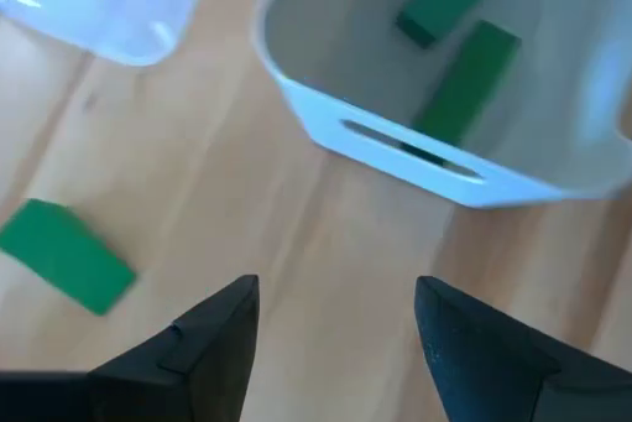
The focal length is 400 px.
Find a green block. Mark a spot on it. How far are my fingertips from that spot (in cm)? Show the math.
Where the fingertips would meet: pixel (344, 296), depth: about 11.0 cm
Green block: pixel (45, 235), depth: about 20.2 cm
Forward = object depth - fingertip depth = 20.2 - 11.0 = 9.2 cm
Right of the fingertips: about -14.3 cm
Down from the fingertips: about -1.4 cm
Total distance = sqrt(forward^2 + right^2 + down^2) = sqrt(9.2^2 + (-14.3)^2 + (-1.4)^2) = 17.1 cm
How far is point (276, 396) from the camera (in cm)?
20.7
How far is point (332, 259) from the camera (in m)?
0.211
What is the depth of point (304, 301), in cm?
21.0
